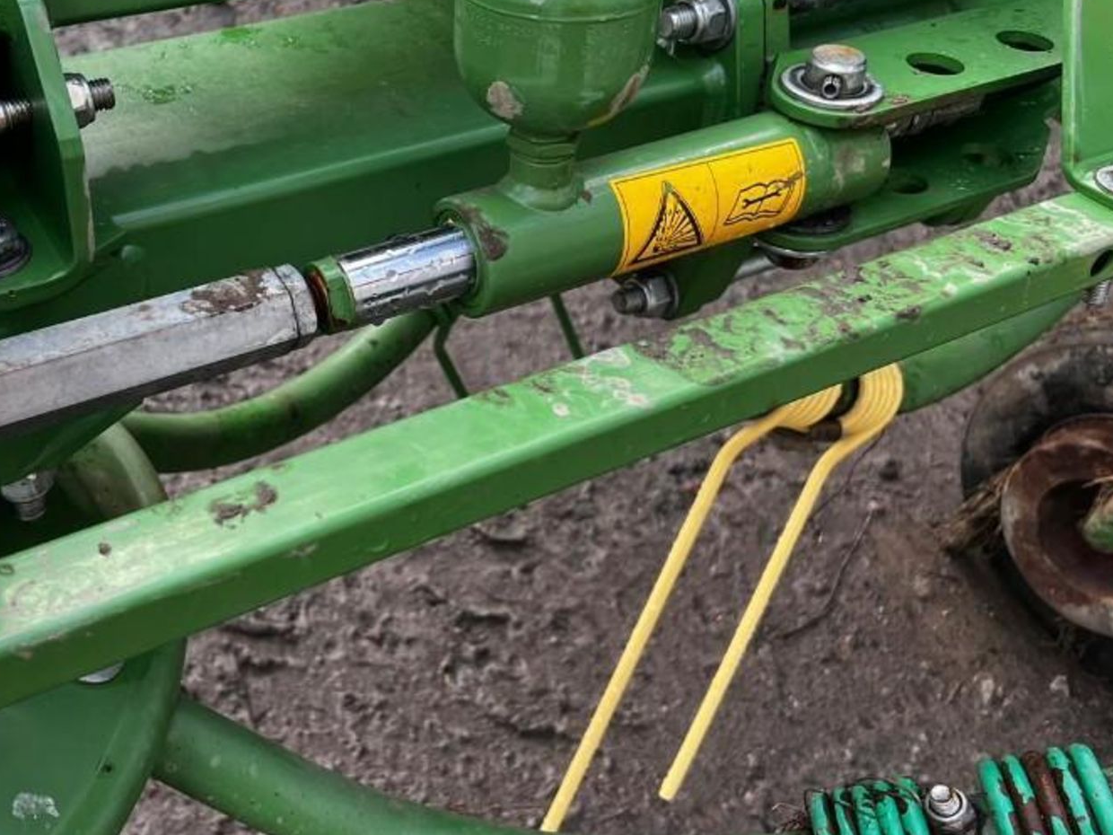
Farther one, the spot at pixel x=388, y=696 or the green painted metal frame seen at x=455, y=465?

The spot at pixel x=388, y=696.

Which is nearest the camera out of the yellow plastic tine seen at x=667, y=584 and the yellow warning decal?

The yellow warning decal.

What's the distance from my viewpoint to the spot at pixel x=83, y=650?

0.889 metres.

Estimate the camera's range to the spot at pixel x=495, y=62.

1.008 metres.

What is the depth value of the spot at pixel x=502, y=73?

1.008 metres.

